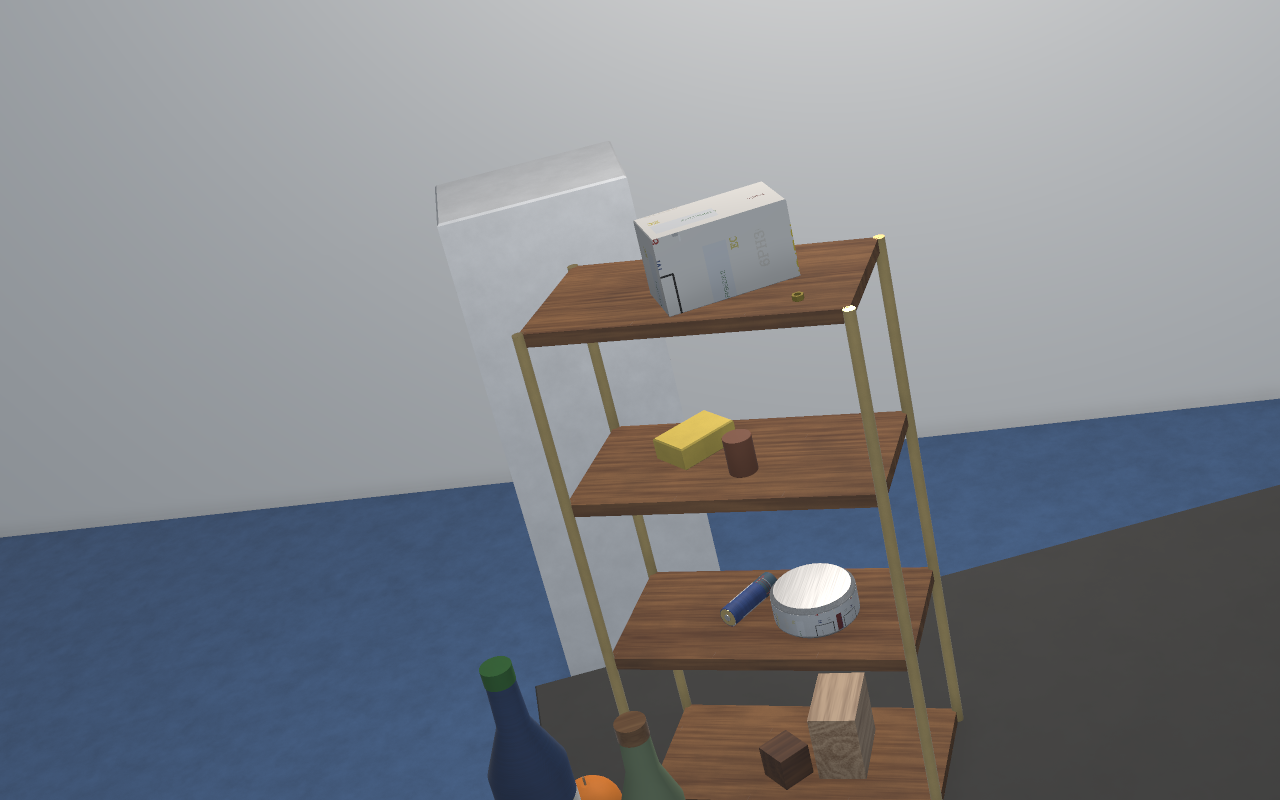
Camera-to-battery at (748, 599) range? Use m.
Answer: 1.54 m
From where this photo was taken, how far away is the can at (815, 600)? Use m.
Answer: 1.48 m
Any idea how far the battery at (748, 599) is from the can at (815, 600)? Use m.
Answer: 0.08 m
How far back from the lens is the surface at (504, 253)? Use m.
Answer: 2.86 m
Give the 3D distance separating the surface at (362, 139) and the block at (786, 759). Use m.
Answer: 2.53 m
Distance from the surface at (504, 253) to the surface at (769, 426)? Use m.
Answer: 1.43 m
